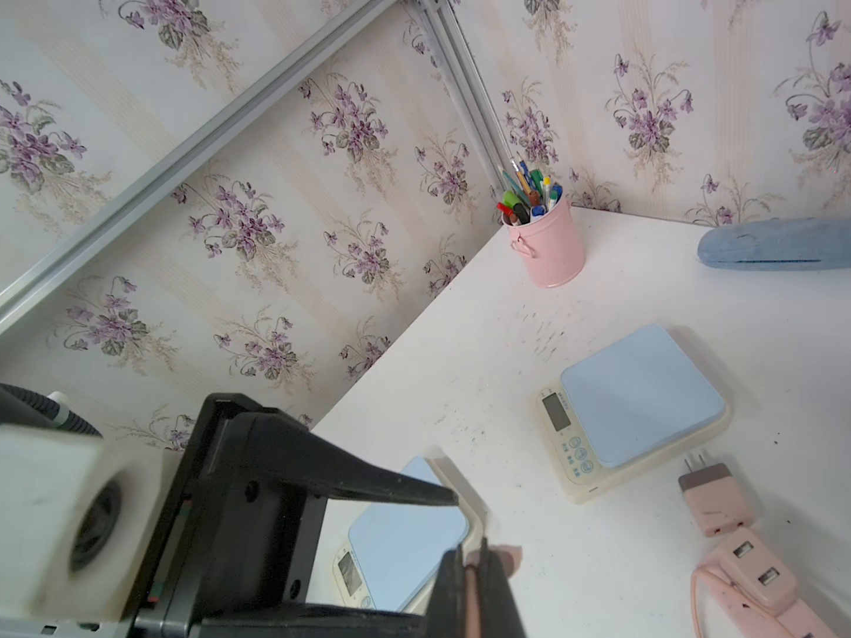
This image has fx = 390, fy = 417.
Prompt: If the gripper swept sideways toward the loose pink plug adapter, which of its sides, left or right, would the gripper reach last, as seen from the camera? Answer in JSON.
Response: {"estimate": "right"}

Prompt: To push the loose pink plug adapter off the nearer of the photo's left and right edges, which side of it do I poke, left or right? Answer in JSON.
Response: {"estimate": "left"}

